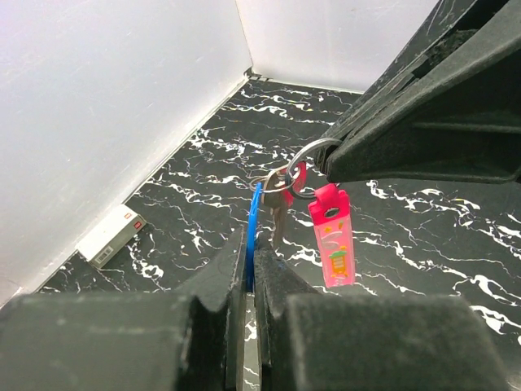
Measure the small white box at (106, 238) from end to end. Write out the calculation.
Physical size ~ 11.0 cm
Endpoints: (86, 258), (134, 212)
Size in the image = sqrt((134 - 86)**2 + (258 - 212)**2) = 66 px
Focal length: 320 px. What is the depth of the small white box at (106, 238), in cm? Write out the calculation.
Depth = focal length * physical size / size in the image = 320 * 11.0 / 66 = 53.3 cm
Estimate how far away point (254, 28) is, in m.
0.792
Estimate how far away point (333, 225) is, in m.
0.147
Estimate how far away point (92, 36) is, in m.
0.549
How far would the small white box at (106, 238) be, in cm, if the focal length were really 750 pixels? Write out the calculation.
Depth = focal length * physical size / size in the image = 750 * 11.0 / 66 = 125.0 cm
